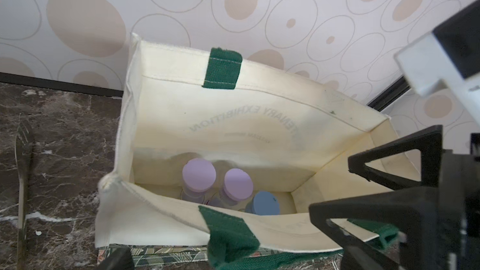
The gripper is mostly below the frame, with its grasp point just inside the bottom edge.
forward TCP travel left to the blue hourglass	0.17 m
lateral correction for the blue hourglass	0.04 m right
